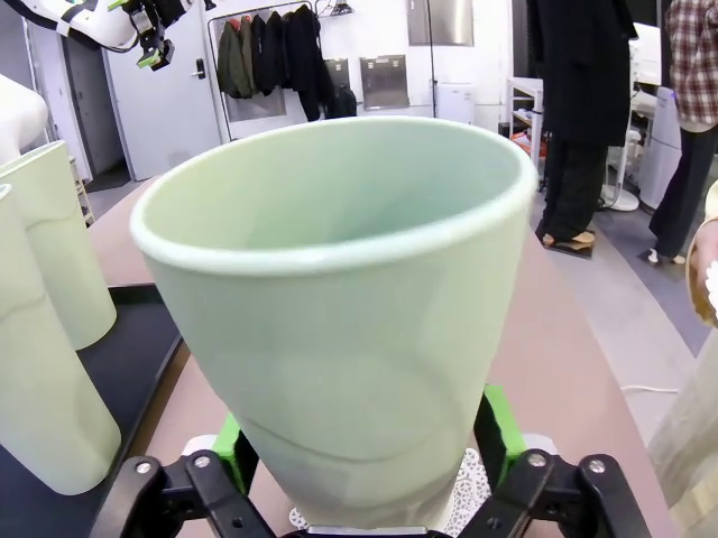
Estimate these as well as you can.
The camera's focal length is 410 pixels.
Please report how much more distance separates the camera from the spot at pixel (673, 168) than from the spot at pixel (557, 24).

approx. 56 centimeters

Quick one: the spot at pixel (251, 77) or the coaster at (476, 493), which is farther out from the camera?

the spot at pixel (251, 77)

Find the distance between the coaster at (476, 493) and the spot at pixel (673, 168).

approx. 273 centimeters

How far is the spot at pixel (691, 337) from me, looking through this camera?

approx. 129 centimeters

For this image, determine the depth of the spot at pixel (596, 214).

approx. 224 centimeters

Does the spot at pixel (430, 493) or the spot at pixel (313, 83) sit farther from the camera?

the spot at pixel (313, 83)

